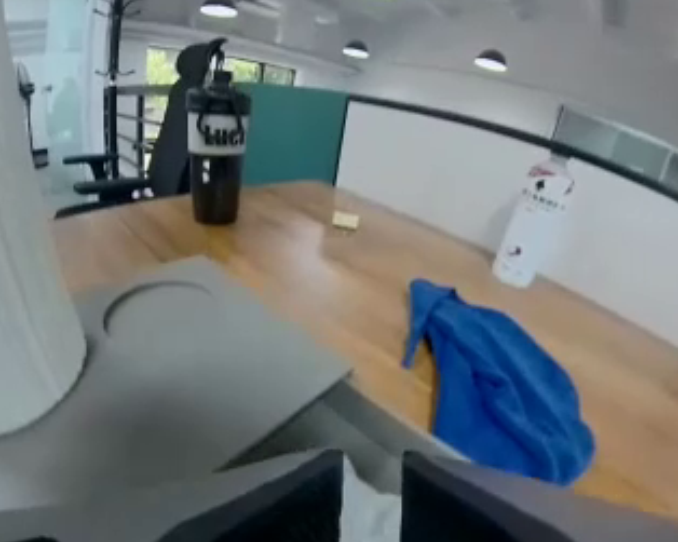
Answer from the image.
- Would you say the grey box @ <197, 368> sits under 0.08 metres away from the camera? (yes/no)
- No.
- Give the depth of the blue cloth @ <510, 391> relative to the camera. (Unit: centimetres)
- Approx. 21.5 centimetres.
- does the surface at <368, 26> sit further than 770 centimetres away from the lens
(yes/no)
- No.
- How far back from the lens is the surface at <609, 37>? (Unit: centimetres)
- Approx. 363.9 centimetres.
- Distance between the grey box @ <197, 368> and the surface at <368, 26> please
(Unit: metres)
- Approx. 7.224 metres.
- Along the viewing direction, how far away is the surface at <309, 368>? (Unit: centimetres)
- Approx. 19.4 centimetres.
